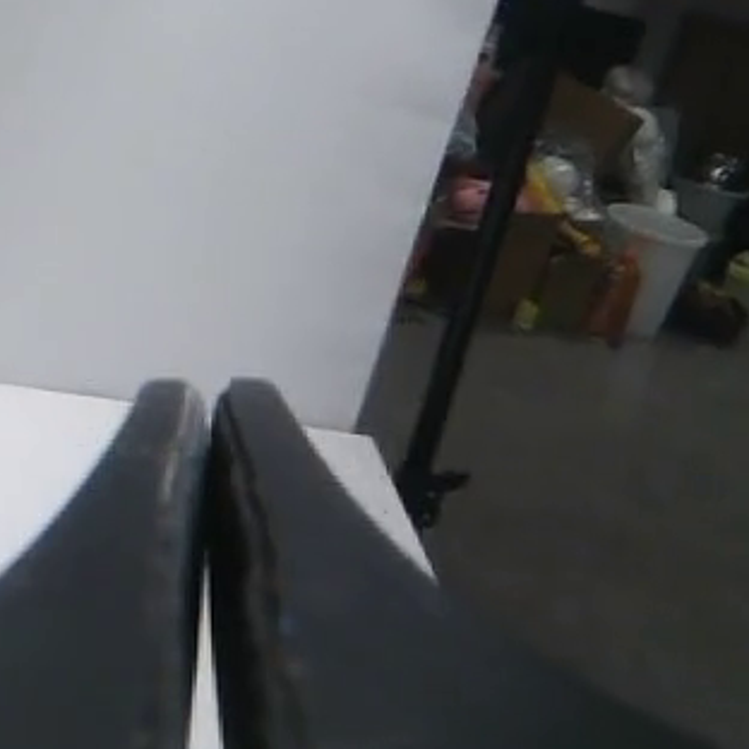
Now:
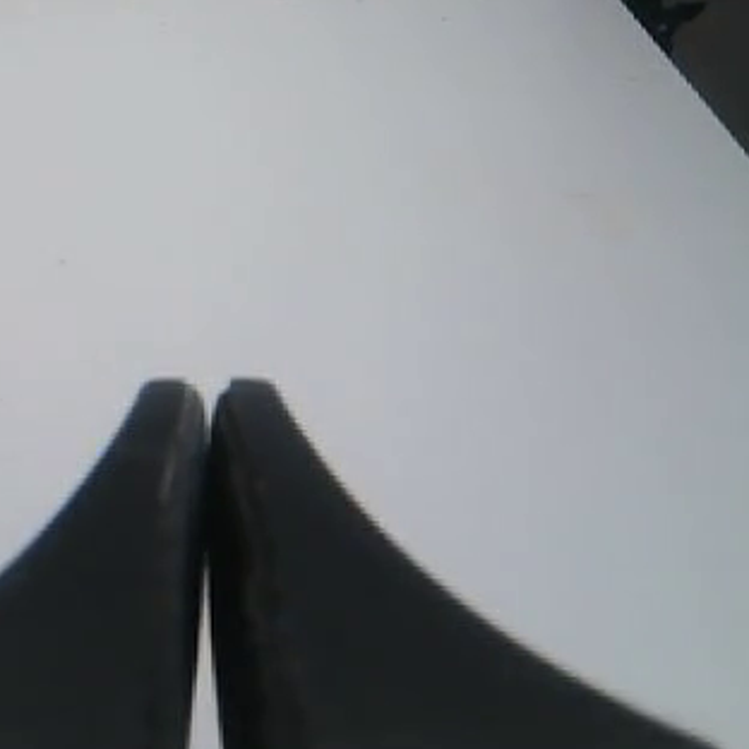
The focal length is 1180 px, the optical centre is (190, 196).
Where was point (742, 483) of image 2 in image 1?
out of view
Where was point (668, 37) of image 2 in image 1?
[434, 505]
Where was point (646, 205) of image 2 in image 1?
hidden
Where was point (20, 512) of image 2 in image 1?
out of view
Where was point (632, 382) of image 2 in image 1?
out of view
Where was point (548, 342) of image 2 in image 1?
out of view
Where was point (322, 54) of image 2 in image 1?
hidden
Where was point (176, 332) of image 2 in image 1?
out of view
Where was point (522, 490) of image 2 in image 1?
out of view
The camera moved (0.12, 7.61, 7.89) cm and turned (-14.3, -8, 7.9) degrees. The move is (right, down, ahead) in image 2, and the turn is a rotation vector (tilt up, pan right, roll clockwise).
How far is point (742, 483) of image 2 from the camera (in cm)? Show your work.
Match in image 1: out of view, so can't triangulate
Depth: about 36.3 cm
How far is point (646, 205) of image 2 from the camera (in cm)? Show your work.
Match in image 1: hidden, so can't triangulate
Depth: about 49.3 cm
